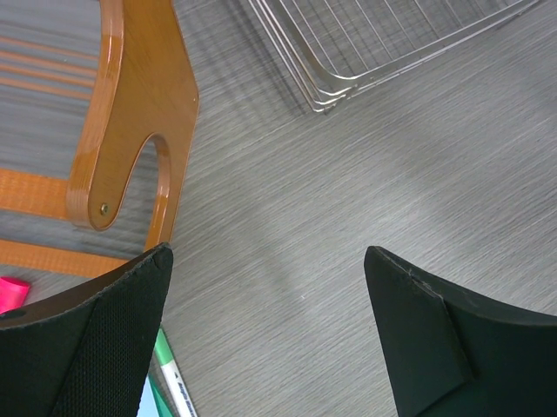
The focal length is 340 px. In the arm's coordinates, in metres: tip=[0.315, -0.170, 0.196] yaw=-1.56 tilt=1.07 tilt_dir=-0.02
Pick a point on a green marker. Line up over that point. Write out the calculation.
Green marker: at (163, 352)
Spot straight below the gripper: (262, 266)
Gap right in the picture ≈ -0.086 m
Gap up in the picture ≈ -0.075 m
Picture right, in the arm's axes = (cos(yaw), sin(yaw)) = (cos(-1.56), sin(-1.56)) = (0.011, -1.000)
Picture up, in the arm's axes = (-sin(yaw), cos(yaw)) = (1.000, 0.011)
Move = gap right * picture right + gap up * picture up = -0.086 * (0.011, -1.000) + (-0.075) * (1.000, 0.011) = (-0.076, 0.085) m
New position = tip + move = (0.315, -0.170) + (-0.076, 0.085) = (0.239, -0.085) m
Distance to move = sqrt((-0.076)^2 + 0.085^2) = 0.114 m
Lined up already (within 0.02 m)? 0.114 >= 0.02, so no
